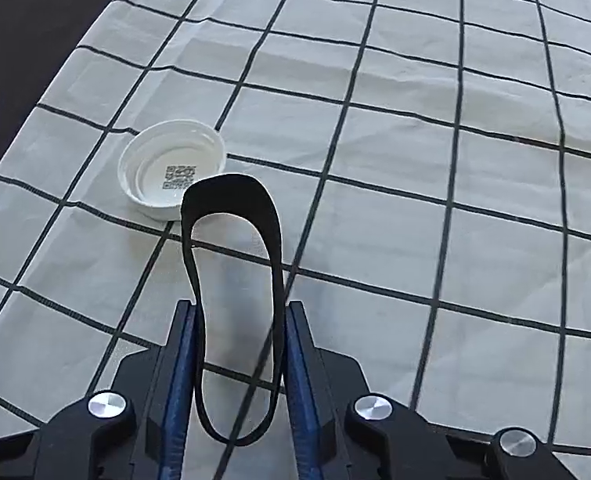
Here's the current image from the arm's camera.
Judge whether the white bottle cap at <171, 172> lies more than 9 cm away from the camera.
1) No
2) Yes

2

